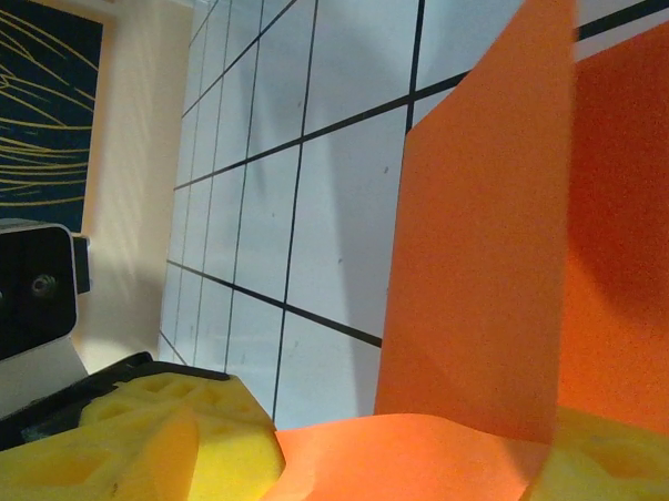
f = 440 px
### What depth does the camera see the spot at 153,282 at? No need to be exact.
Its depth is about 68 cm.

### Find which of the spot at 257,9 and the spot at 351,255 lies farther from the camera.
The spot at 257,9 is the more distant one.

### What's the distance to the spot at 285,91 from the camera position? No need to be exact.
29 cm.

